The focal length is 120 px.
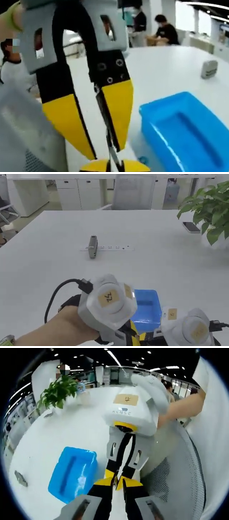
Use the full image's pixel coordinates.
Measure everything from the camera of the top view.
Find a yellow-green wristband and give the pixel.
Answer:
[9,17]

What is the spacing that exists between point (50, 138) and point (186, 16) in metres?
5.48

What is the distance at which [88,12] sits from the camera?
7.0 centimetres

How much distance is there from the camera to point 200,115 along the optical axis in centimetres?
17.1

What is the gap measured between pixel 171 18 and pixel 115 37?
4.10 meters

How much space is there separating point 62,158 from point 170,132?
21.6cm

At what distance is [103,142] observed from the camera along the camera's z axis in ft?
0.62

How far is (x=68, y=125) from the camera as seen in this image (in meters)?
0.06

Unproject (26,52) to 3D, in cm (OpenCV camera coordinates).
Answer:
(-5.8, -2.5, 5.9)

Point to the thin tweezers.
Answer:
(104, 114)

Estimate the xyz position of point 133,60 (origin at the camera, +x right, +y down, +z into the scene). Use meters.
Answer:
(0.091, -0.126, 0.551)

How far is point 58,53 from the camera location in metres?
0.07

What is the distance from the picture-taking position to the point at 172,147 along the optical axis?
0.526 ft

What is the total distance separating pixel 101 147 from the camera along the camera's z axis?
0.18 metres

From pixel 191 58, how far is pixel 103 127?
678 millimetres

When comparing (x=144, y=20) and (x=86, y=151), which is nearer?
(x=86, y=151)

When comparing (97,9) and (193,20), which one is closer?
(97,9)

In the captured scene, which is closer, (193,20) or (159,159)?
(159,159)

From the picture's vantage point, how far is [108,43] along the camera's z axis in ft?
0.24
